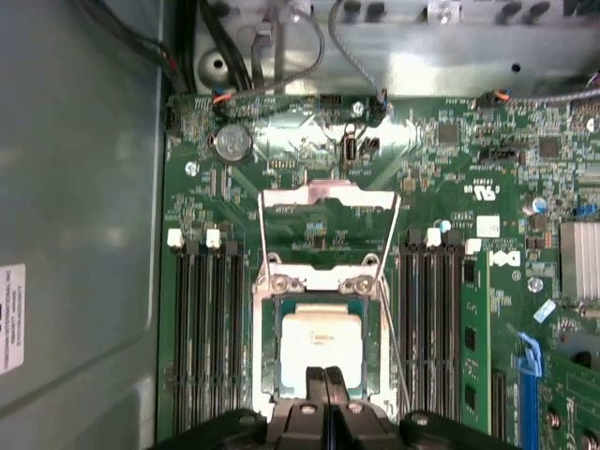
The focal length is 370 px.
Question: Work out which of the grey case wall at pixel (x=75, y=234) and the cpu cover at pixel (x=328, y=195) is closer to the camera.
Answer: The grey case wall

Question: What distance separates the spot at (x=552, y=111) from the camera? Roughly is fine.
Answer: 21 cm

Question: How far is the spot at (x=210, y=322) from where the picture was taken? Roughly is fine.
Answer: 21 cm

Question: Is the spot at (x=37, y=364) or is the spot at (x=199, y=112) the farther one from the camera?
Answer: The spot at (x=199, y=112)

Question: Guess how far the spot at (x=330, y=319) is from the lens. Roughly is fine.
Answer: 20 cm

